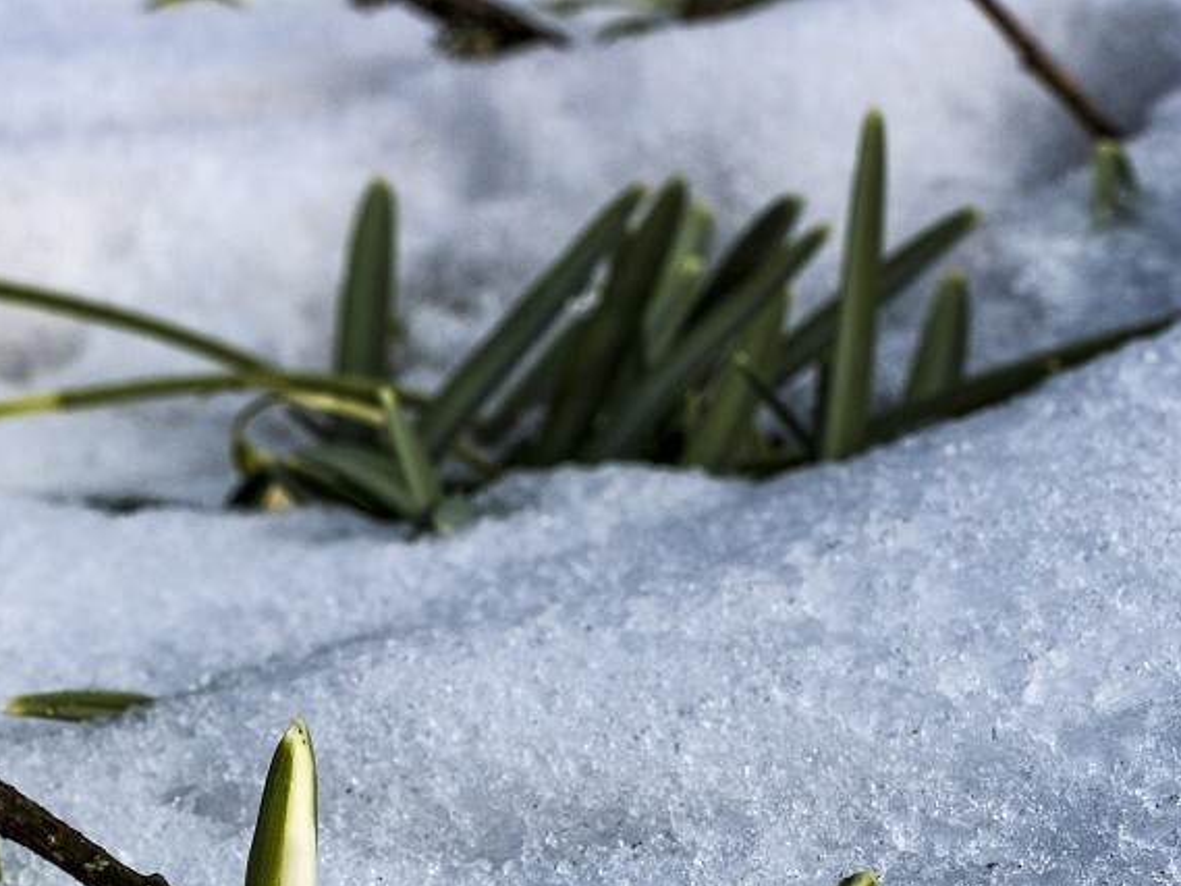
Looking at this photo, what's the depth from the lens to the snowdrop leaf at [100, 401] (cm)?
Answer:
About 49.8 centimetres from the camera.
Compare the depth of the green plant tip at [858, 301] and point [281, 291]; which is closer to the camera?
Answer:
The closer one is the green plant tip at [858, 301].
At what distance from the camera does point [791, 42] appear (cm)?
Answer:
The camera is 55.3 centimetres from point [791, 42].
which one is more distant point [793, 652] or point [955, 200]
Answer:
Farther: point [955, 200]
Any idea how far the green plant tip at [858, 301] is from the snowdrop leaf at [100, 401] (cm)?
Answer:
Around 10.5 centimetres, point to point.
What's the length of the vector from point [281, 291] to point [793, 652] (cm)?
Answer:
Close to 19.2 centimetres.
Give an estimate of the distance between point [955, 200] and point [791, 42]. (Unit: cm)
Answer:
Around 3.7 centimetres.
